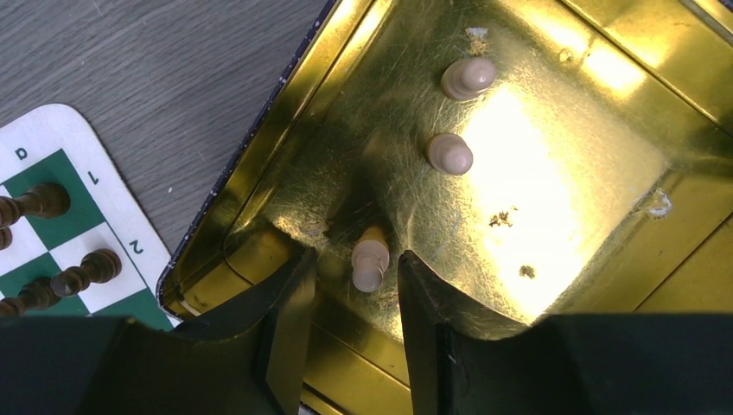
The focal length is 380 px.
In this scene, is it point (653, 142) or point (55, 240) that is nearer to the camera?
point (653, 142)

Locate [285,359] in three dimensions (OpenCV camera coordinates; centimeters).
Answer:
(-1.8, 3.5, 8.9)

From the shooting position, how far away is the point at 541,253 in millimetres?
162

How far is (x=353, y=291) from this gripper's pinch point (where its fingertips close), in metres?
0.03

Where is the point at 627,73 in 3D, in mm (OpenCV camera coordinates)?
(101, -53, 141)

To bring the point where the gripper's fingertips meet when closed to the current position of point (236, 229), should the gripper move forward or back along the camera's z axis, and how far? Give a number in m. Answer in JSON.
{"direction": "forward", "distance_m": 0.019}

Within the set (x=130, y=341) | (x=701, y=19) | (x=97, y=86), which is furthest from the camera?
(x=97, y=86)

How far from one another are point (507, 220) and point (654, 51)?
78mm

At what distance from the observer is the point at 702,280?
0.481 feet

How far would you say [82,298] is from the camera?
0.19m

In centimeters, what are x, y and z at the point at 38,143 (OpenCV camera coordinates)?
(-14.8, -3.1, 16.9)

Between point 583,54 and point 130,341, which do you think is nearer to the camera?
point 130,341

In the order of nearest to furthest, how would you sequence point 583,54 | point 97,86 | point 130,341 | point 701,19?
point 130,341, point 701,19, point 583,54, point 97,86

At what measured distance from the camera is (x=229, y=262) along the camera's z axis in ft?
0.56

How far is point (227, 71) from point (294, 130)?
38mm

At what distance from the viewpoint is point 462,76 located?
12.4cm

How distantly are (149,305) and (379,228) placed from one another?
0.12m

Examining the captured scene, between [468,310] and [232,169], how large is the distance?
7.7cm

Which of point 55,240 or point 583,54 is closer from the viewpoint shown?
point 583,54

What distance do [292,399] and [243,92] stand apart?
121 mm

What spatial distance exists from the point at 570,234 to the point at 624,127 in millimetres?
47

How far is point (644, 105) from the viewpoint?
0.472ft

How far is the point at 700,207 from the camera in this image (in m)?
0.15

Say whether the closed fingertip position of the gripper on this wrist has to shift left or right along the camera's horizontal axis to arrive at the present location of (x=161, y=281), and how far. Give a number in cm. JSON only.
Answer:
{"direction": "left", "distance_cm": 6.2}

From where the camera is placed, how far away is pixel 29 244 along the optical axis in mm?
181

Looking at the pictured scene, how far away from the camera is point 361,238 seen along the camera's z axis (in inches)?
6.50

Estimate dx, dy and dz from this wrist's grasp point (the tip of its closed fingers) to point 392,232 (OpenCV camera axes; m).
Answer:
(0.016, -0.009, 0.014)
